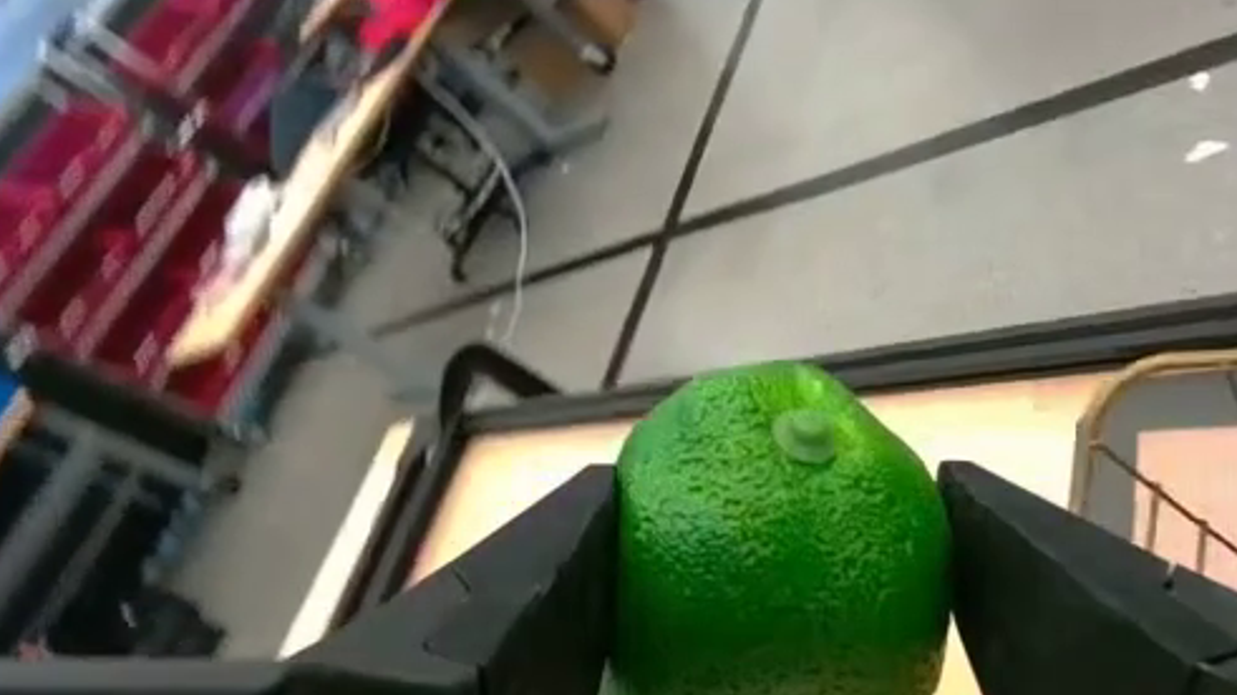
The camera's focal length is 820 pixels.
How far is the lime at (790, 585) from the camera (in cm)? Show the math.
Actual size ≈ 3.9 cm
Endpoints: (615, 572), (952, 597)
Size in the image = √((952 - 615)² + (597 - 572)²) = 338 px
Distance from the camera = focal length × actual size / size in the image = 820 × 3.9 / 338 = 9.5 cm
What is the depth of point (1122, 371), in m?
0.357
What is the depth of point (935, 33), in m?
2.082
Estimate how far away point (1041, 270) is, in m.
1.478
